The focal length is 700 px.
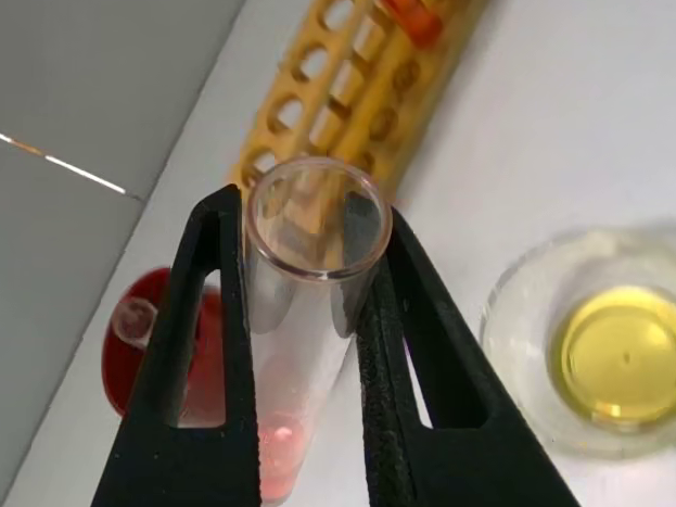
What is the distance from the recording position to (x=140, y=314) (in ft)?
1.257

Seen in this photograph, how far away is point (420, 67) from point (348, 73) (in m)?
0.059

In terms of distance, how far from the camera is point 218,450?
0.258 feet

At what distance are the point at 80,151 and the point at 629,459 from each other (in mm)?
395

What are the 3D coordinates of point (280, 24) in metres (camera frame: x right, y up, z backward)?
(-0.043, 0.169, -0.513)

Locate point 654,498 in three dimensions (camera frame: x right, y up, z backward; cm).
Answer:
(11.8, -9.3, -28.6)

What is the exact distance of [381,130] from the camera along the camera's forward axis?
1.341ft

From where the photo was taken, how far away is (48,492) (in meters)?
0.519

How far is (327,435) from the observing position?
382 mm

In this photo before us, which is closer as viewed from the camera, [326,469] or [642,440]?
[642,440]

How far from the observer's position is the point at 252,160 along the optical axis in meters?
0.358

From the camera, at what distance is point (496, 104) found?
38.2 cm

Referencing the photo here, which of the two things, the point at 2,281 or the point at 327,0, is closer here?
the point at 327,0

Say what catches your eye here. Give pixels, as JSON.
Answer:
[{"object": "little orange-red liquid", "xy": [281, 457]}]

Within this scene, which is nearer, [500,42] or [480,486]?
[480,486]

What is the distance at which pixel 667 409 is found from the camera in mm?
292

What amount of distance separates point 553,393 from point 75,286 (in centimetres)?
36.8

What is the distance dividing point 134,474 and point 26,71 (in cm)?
44.2
